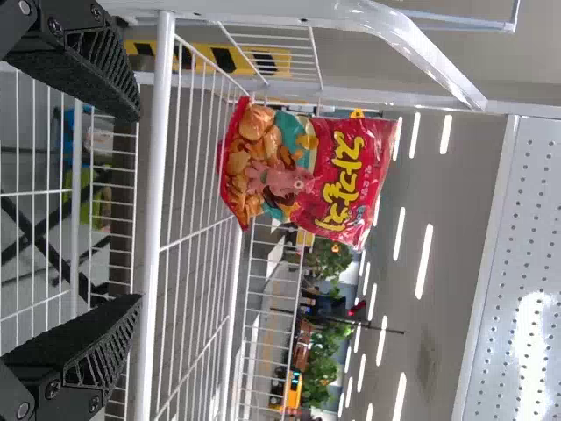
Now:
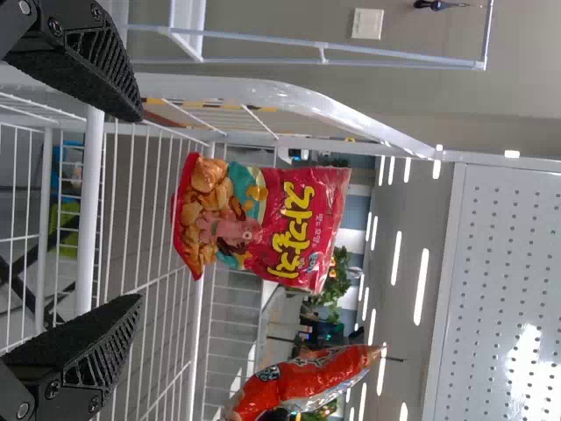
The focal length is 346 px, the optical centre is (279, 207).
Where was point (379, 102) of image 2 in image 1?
[378, 65]
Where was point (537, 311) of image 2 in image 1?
[507, 256]
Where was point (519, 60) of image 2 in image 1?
[526, 20]
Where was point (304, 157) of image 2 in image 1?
hidden
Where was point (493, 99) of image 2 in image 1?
[496, 63]
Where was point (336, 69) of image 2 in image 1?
[334, 31]
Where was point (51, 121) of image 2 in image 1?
hidden
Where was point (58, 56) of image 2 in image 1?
on the gripper
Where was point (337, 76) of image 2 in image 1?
[336, 39]
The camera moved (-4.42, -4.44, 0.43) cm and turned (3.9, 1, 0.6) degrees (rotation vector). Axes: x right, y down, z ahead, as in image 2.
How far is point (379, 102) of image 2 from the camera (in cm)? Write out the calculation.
Same point in image 1: (378, 65)
Lens distortion: small
Corrected for the turn = (378, 65) rotated by (-3.9, -1, -0.6) degrees = (368, 91)
Shift in x = 368 - 379 = -11 px
Pixels from centre = 368 - 279 = 89 px
Depth = (focal length × move right - pixels from centre × move ahead) / shift = (346 × (-4.42) - 89 × 0.43) / (-11) = (-1529.32 - 38.27) / (-11) = -1567.59 / (-11) = 142.5 cm
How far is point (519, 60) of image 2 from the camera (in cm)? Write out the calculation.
Same point in image 1: (526, 20)
Lens distortion: small
Corrected for the turn = (526, 20) rotated by (-3.9, -1, -0.6) degrees = (507, 49)
Shift in x = 507 - 519 = -12 px
Pixels from centre = 507 - 279 = 228 px
Depth = (focal length × move right - pixels from centre × move ahead) / shift = (346 × (-4.42) - 228 × 0.43) / (-12) = (-1529.32 - 98.04) / (-12) = -1627.36 / (-12) = 135.6 cm
